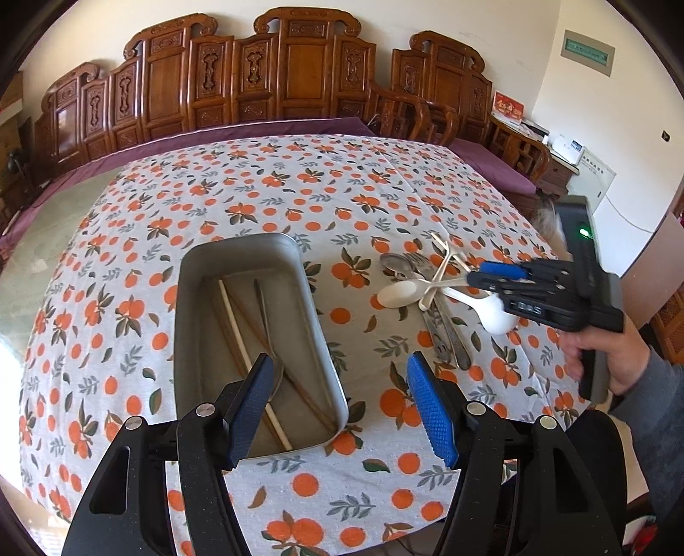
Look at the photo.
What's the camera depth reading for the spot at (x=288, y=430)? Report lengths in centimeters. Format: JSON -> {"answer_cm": 19.7}
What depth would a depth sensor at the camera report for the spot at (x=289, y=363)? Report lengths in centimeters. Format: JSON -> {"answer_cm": 23.5}
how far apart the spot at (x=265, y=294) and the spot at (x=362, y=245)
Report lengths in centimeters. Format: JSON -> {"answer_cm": 14.7}
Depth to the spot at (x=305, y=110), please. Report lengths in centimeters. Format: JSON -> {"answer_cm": 105.7}
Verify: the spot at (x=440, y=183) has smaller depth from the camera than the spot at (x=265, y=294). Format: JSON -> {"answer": false}
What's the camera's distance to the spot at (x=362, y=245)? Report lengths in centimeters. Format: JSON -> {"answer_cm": 35.0}
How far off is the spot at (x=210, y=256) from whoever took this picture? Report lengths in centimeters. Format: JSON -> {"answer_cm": 25.6}
